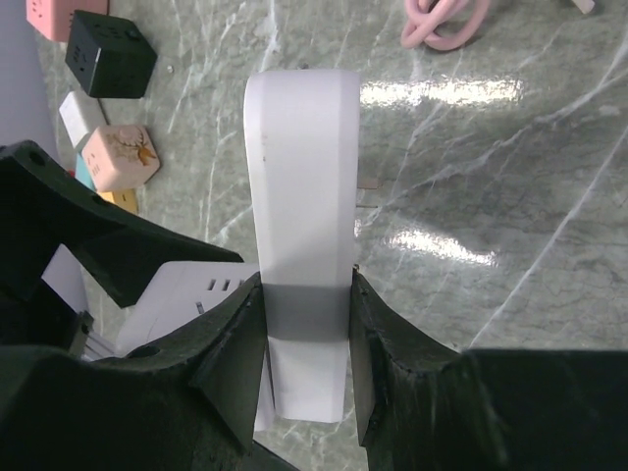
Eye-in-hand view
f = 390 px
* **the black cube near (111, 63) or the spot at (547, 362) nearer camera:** The spot at (547, 362).
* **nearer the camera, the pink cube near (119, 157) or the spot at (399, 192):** The spot at (399, 192).
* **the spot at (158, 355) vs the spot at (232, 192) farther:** The spot at (232, 192).
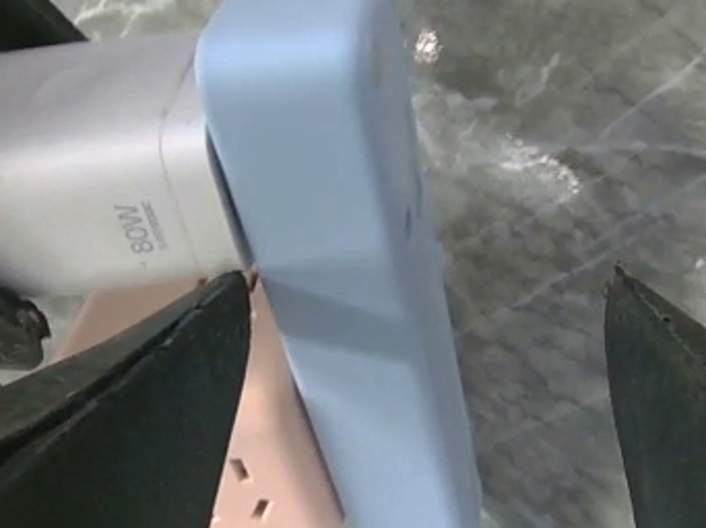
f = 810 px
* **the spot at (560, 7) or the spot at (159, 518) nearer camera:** The spot at (159, 518).
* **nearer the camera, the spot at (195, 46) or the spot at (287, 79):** The spot at (287, 79).
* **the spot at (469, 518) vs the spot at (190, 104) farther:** The spot at (469, 518).
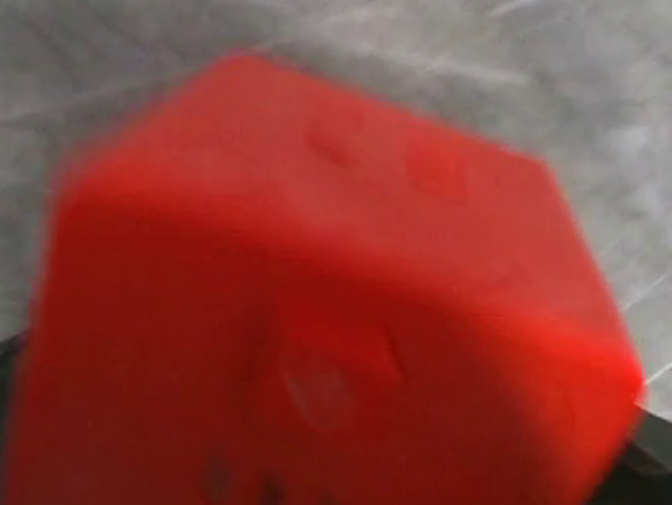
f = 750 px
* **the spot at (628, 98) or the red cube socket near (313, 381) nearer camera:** The red cube socket near (313, 381).
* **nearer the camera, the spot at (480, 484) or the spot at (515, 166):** The spot at (480, 484).
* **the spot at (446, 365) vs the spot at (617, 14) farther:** The spot at (617, 14).
